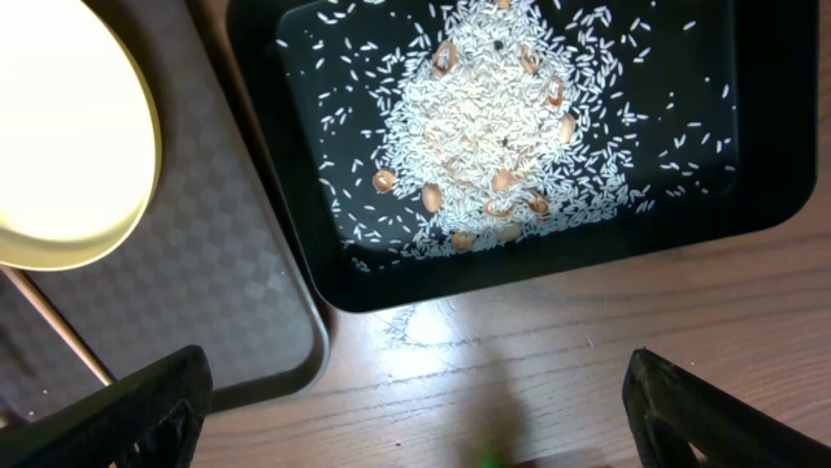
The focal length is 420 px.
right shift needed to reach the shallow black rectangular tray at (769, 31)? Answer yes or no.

yes

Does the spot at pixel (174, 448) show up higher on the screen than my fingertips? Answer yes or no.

no

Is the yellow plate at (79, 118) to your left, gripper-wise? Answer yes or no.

yes

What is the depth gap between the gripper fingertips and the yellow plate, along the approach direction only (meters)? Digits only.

0.197

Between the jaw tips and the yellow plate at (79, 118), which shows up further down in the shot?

the jaw tips

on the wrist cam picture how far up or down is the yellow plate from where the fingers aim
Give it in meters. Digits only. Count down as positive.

-0.026

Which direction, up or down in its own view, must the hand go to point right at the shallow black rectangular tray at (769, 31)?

up

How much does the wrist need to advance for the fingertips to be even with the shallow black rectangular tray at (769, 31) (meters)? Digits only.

0.165

